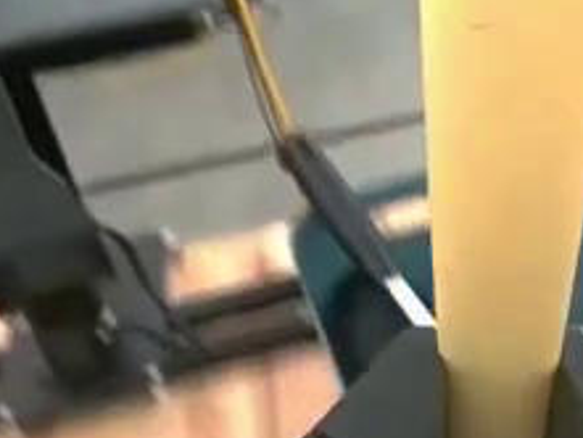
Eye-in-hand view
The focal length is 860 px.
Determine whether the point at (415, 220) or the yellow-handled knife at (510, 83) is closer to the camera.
The yellow-handled knife at (510, 83)
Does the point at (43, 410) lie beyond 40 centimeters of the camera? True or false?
True
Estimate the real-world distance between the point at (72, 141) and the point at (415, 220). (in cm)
Approximately 281.3 centimeters
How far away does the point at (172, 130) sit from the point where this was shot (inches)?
Approximately 126.8 inches
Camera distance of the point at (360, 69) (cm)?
Approximately 337.4 centimeters
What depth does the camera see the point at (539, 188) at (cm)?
Approximately 8.2 centimeters
